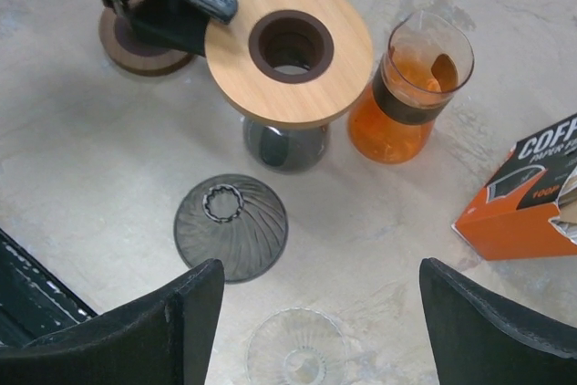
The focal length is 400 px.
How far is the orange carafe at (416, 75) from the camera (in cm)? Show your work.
Physical span ≈ 14.4 cm
Endpoints: (364, 155), (451, 24)
Span in the image = √((451 − 364)² + (155 − 24)²) = 157 px
Depth = focal length × physical span ÷ span in the image = 400 × 14.4 ÷ 157 = 36.7 cm
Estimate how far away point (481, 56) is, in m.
0.477
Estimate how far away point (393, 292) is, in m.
0.394
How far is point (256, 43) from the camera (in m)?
0.277
